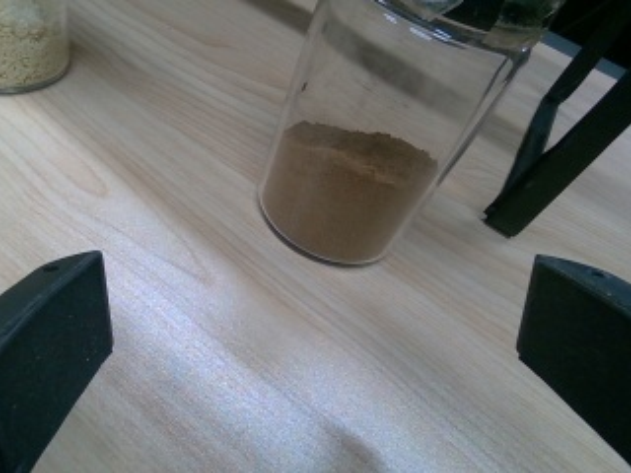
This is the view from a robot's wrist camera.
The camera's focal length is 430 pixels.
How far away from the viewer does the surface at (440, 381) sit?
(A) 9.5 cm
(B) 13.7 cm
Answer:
(B)
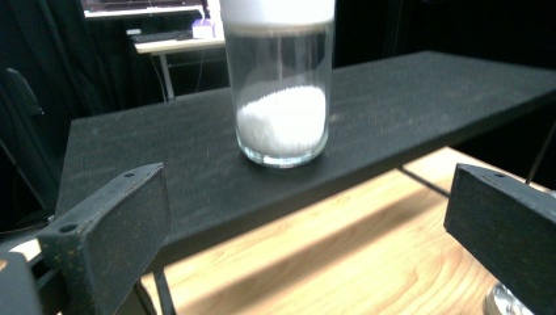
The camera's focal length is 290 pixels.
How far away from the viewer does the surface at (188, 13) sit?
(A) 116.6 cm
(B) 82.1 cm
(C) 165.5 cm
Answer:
(C)
